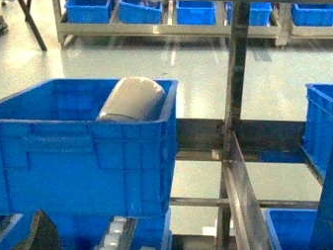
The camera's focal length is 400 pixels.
[INFO] the blue crate at (x=76, y=137) z distance from camera: 23.5in.
[INFO] the spot at (x=233, y=134) range from camera: 37.4in.
[INFO] the spot at (x=25, y=189) z-depth: 25.1in.
[INFO] sensor-to-spot at (x=29, y=206) distance: 25.4in.
[INFO] range to the spot at (x=48, y=103): 37.9in.
